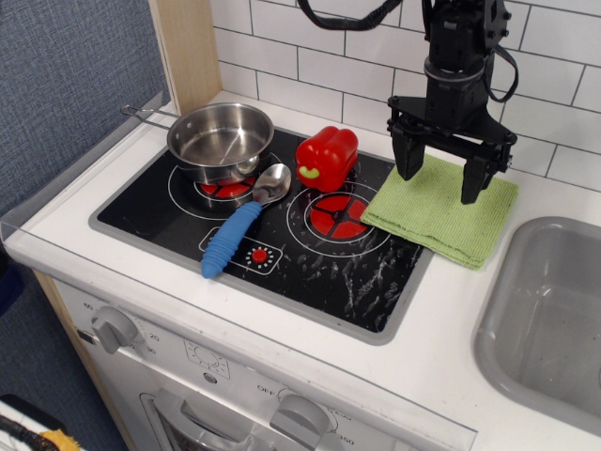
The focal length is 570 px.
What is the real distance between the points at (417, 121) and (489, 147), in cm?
6.5
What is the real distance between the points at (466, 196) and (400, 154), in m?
0.06
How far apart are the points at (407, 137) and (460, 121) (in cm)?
4.9
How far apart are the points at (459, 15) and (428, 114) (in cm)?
7.5
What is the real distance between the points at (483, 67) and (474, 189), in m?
0.09
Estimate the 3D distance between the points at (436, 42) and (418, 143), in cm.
10.6
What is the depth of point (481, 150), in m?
0.42
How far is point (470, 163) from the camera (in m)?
0.42
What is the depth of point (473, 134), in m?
0.41
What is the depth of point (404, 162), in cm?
46.7
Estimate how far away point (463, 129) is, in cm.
41.5
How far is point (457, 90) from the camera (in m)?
0.39
